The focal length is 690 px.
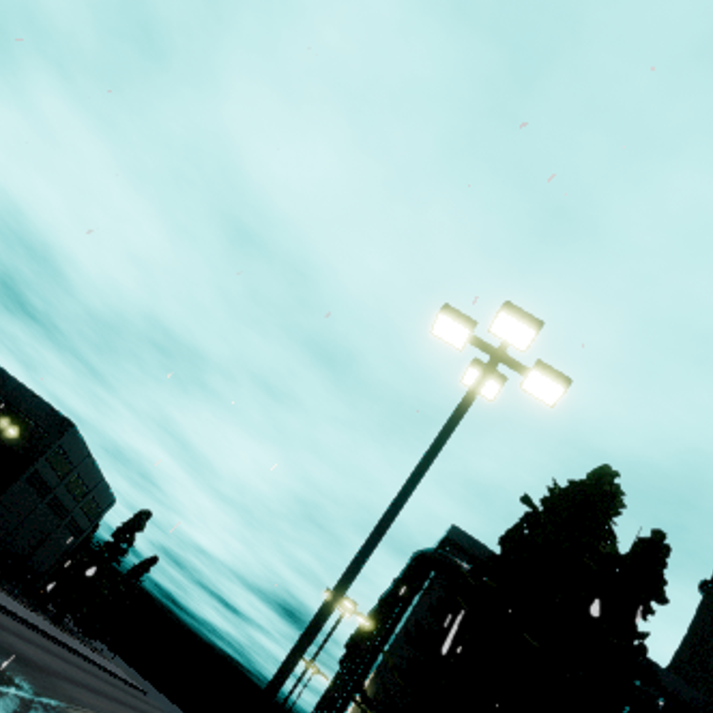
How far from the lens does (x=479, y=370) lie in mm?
12248

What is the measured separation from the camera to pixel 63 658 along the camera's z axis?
45776 millimetres

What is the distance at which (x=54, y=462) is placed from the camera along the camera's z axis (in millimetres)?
70772

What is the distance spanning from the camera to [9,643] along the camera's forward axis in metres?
31.4

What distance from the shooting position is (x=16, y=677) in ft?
79.2

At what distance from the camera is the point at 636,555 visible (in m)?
18.7

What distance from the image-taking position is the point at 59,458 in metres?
71.0

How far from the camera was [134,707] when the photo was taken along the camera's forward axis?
54.4m

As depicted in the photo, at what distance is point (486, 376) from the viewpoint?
11.4m
